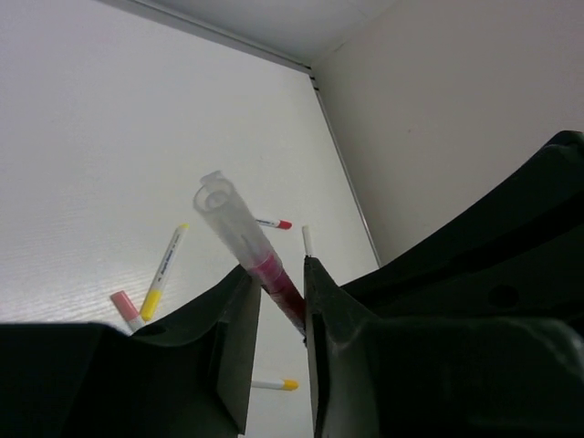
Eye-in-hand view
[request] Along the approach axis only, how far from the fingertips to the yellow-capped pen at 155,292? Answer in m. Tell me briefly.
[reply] 0.108 m.
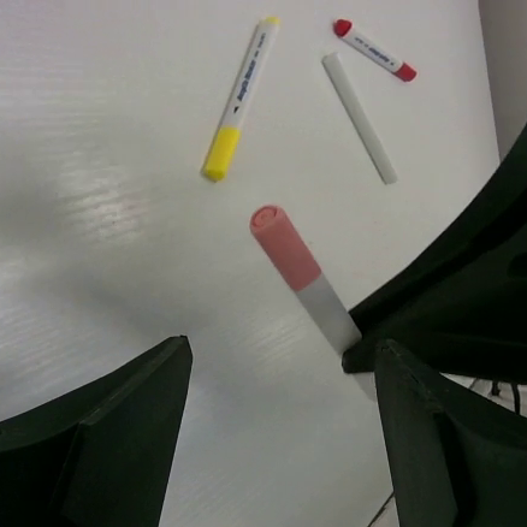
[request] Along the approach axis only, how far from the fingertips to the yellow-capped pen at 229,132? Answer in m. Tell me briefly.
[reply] 0.164 m.
